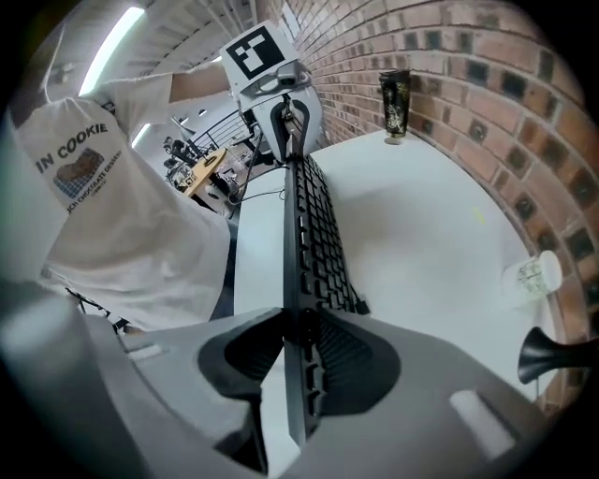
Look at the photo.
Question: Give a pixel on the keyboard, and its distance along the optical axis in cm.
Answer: x=314, y=224, 16.1 centimetres

